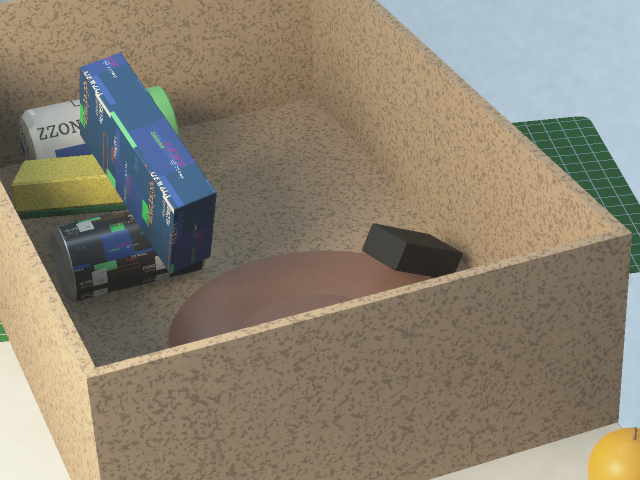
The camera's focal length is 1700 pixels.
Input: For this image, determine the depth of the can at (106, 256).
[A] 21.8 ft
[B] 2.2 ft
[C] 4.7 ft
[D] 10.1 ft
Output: C
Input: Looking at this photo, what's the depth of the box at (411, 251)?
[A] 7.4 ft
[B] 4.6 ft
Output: B
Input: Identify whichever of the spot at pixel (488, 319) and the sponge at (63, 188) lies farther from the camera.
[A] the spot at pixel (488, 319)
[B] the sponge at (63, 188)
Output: B
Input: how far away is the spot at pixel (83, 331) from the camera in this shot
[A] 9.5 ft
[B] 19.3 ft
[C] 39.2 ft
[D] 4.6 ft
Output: D
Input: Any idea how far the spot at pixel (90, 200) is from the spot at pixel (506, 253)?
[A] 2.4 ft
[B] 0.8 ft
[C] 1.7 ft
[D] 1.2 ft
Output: D
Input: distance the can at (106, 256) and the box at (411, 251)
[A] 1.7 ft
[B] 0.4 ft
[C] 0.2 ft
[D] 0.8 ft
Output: D
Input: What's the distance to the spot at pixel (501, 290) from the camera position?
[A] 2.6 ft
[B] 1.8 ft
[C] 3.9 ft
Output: C
